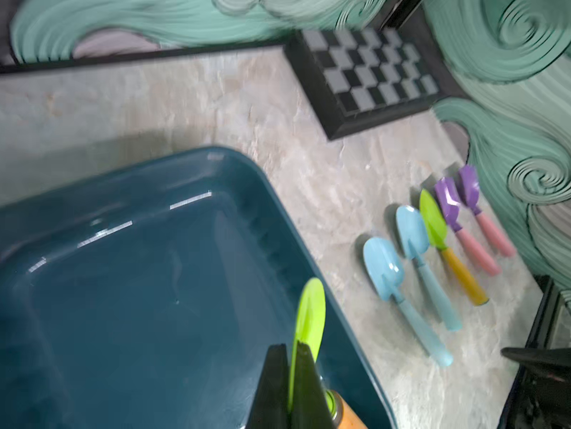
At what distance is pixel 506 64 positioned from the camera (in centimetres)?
52.0

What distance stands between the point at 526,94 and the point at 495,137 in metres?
0.09

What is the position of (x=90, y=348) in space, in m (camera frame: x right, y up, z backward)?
(-0.168, -0.108, -0.207)

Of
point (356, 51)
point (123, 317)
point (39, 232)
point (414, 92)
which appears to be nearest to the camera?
point (39, 232)

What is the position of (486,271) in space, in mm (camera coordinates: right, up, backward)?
(396, -105, -465)

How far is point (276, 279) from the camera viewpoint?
0.956 ft

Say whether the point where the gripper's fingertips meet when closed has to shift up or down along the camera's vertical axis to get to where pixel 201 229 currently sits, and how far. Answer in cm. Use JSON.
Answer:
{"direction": "up", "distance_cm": 3.5}

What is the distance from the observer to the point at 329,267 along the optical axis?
0.33m

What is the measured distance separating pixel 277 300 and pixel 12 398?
224mm

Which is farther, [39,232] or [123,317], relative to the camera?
[123,317]

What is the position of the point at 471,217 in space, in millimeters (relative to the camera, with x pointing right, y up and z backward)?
(414, -7, -529)

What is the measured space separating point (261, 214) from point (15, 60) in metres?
0.30

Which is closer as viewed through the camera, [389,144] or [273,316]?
[273,316]

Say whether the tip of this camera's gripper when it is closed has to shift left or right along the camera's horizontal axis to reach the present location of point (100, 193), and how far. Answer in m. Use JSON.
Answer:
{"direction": "left", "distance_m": 0.150}

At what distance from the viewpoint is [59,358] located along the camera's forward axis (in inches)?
7.82

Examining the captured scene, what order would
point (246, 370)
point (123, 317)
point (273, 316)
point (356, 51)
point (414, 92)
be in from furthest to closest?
1. point (414, 92)
2. point (356, 51)
3. point (273, 316)
4. point (246, 370)
5. point (123, 317)

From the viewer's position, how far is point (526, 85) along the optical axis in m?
0.51

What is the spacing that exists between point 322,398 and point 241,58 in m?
0.42

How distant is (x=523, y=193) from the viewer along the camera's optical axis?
0.58 metres

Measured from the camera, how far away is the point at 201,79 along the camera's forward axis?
1.106ft

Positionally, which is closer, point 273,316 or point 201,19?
point 273,316

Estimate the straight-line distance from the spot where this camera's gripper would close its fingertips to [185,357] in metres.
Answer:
0.19

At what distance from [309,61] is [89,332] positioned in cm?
43.4

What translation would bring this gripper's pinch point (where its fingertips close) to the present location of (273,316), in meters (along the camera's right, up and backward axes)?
(-0.015, -0.060, -0.184)

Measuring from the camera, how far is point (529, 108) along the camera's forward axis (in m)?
0.52

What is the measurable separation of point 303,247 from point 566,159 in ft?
2.15

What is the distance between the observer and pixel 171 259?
0.827ft
